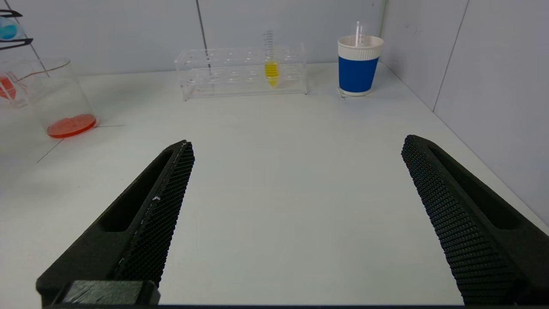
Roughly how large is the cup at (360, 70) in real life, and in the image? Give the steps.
Physical size ≈ 9.8 cm
Edges: (360, 40), (360, 95)
Size in the image = 95 - 40 = 55 px
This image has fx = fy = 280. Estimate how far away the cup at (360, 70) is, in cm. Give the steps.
Depth = focal length × physical size / size in the image = 280 × 9.8 / 55 = 49.9 cm
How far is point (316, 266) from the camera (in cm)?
24.2
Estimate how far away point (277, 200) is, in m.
0.309
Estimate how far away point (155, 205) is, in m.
0.085
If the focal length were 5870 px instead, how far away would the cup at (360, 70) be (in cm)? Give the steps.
Depth = focal length × physical size / size in the image = 5870 × 9.8 / 55 = 1045.9 cm
